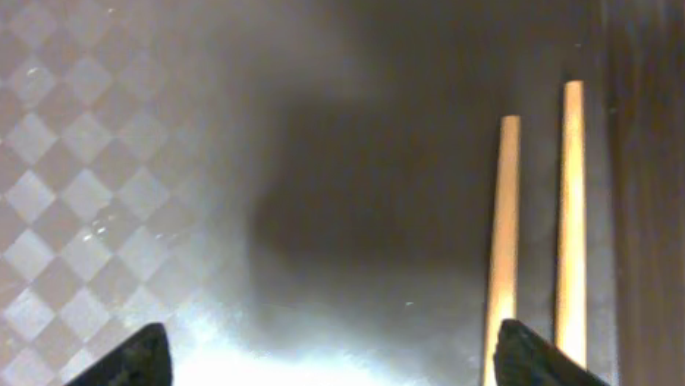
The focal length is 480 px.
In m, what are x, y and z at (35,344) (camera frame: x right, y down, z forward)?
(-0.091, 0.045, 0.139)

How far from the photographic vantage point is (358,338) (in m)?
0.137

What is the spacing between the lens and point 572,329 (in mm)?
131

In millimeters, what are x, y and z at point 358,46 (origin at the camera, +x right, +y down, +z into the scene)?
(5, -44, 141)

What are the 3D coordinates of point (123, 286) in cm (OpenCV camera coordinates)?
(-6.4, 2.8, 13.9)

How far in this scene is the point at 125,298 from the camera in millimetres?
139

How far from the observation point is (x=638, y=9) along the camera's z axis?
5.37 inches

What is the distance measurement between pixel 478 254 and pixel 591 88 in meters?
0.059

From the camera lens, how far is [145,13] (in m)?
0.144

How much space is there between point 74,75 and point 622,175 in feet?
0.541

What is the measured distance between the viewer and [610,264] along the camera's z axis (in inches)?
5.27

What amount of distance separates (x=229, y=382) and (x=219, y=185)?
0.057 meters

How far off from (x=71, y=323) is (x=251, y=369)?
5.5cm

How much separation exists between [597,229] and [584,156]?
0.84 inches

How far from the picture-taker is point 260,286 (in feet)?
0.453

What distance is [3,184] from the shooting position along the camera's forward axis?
5.61 inches

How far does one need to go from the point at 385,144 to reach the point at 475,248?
4.0 cm

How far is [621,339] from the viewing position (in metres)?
0.133
